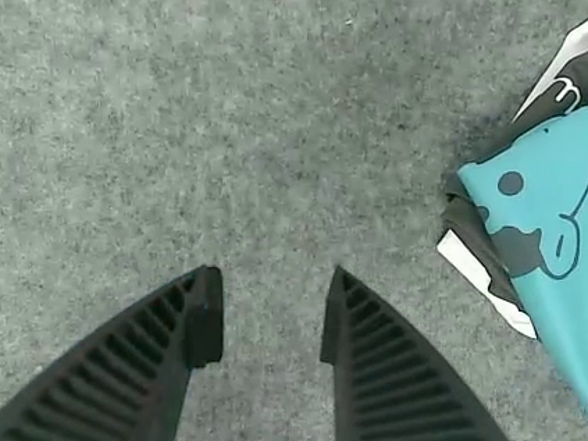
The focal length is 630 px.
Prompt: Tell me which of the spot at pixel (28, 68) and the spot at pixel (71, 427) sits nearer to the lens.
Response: The spot at pixel (71, 427)

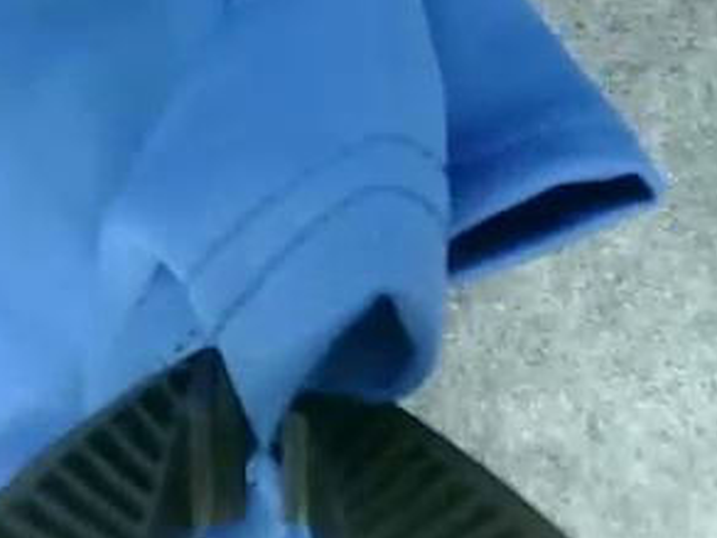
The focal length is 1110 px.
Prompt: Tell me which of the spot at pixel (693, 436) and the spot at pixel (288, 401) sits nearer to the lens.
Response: The spot at pixel (288, 401)

